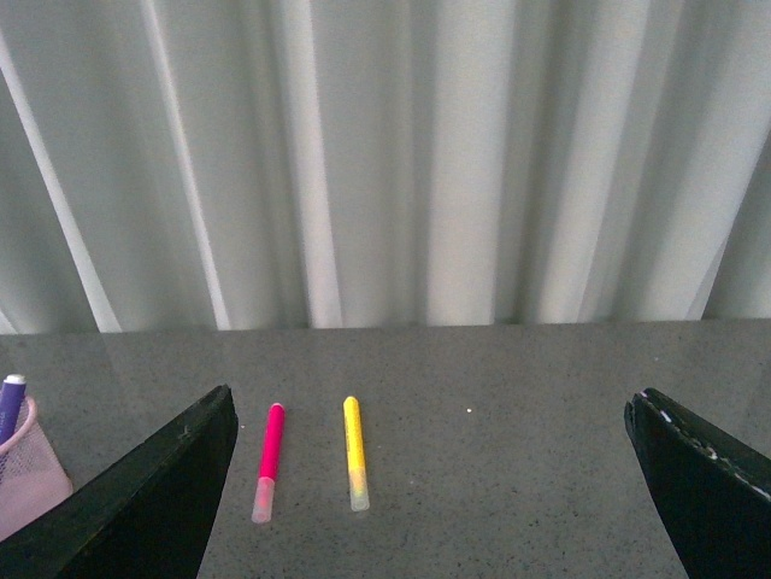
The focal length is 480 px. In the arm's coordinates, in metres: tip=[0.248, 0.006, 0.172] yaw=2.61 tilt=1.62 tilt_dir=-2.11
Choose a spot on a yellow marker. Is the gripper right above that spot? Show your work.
Yellow marker: pixel (354, 445)
Spot straight below the gripper: below the picture
Gap right in the picture ≈ -0.044 m
Gap up in the picture ≈ 0.266 m
Picture right, in the arm's axes = (cos(yaw), sin(yaw)) = (cos(2.61), sin(2.61)) = (-0.862, 0.507)
Picture up, in the arm's axes = (-sin(yaw), cos(yaw)) = (-0.507, -0.862)
Move = gap right × picture right + gap up × picture up = -0.044 × (-0.862, 0.507) + 0.266 × (-0.507, -0.862) = (-0.097, -0.252) m
New position = tip + move = (0.248, 0.006) + (-0.097, -0.252) = (0.151, -0.246) m
Distance to move = √((-0.097)² + (-0.252)²) = 0.270 m
Lined up (within 0.02 m)? 0.270 ≥ 0.02, so no
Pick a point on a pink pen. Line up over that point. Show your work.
Pink pen: pixel (271, 446)
Spot straight below the gripper: below the picture
Gap right in the picture ≈ -0.124 m
Gap up in the picture ≈ 0.265 m
Picture right, in the arm's axes = (cos(yaw), sin(yaw)) = (cos(2.61), sin(2.61)) = (-0.862, 0.507)
Picture up, in the arm's axes = (-sin(yaw), cos(yaw)) = (-0.507, -0.862)
Move = gap right × picture right + gap up × picture up = -0.124 × (-0.862, 0.507) + 0.265 × (-0.507, -0.862) = (-0.027, -0.291) m
New position = tip + move = (0.248, 0.006) + (-0.027, -0.291) = (0.221, -0.285) m
Distance to move = √((-0.027)² + (-0.291)²) = 0.292 m
Lined up to begin with (within 0.02 m)? 0.292 ≥ 0.02, so no
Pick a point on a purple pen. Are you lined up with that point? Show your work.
Purple pen: pixel (12, 395)
Spot straight below the gripper: below the picture
Gap right in the picture ≈ -0.296 m
Gap up in the picture ≈ 0.210 m
Picture right, in the arm's axes = (cos(yaw), sin(yaw)) = (cos(2.61), sin(2.61)) = (-0.862, 0.507)
Picture up, in the arm's axes = (-sin(yaw), cos(yaw)) = (-0.507, -0.862)
Move = gap right × picture right + gap up × picture up = -0.296 × (-0.862, 0.507) + 0.210 × (-0.507, -0.862) = (0.149, -0.331) m
New position = tip + move = (0.248, 0.006) + (0.149, -0.331) = (0.397, -0.325) m
Distance to move = √(0.149² + (-0.331)²) = 0.363 m
Lined up (within 0.02 m)? 0.363 ≥ 0.02, so no
